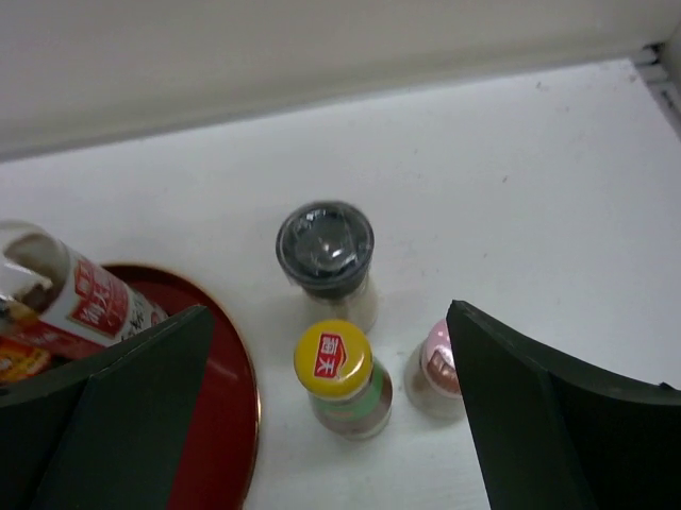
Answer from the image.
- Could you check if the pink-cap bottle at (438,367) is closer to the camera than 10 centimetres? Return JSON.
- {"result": false}
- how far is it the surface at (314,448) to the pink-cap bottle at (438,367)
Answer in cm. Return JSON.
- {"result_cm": 14.5}
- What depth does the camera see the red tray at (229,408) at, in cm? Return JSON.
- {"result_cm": 34.9}
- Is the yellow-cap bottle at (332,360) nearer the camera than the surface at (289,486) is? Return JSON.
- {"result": true}
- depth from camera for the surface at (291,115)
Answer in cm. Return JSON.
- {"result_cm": 49.0}
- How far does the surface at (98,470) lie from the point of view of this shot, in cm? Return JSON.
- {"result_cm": 8.1}
